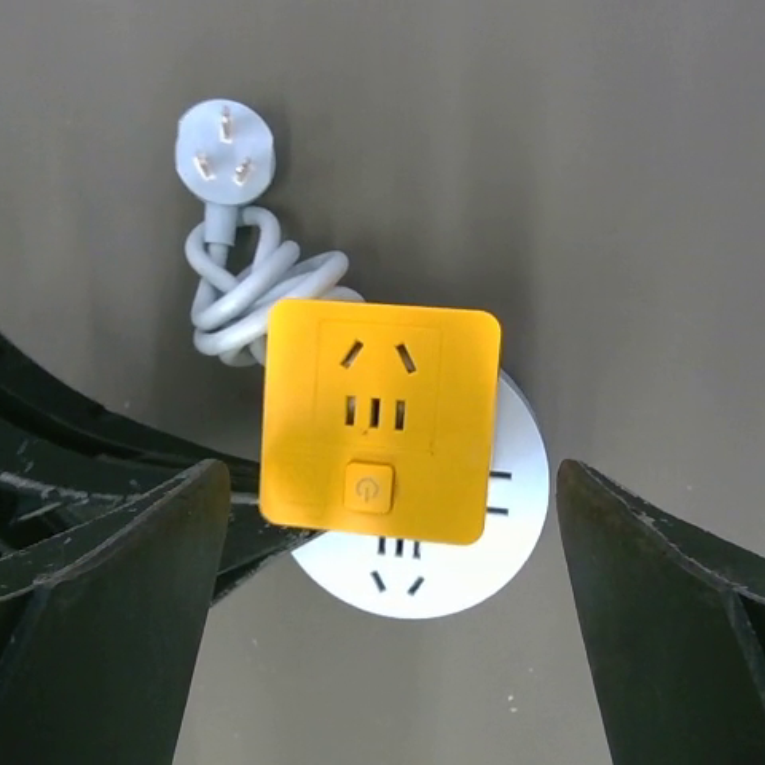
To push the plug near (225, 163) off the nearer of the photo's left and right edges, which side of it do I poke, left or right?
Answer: Right
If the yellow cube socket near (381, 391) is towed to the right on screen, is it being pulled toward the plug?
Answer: No
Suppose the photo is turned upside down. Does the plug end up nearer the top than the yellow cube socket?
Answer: No
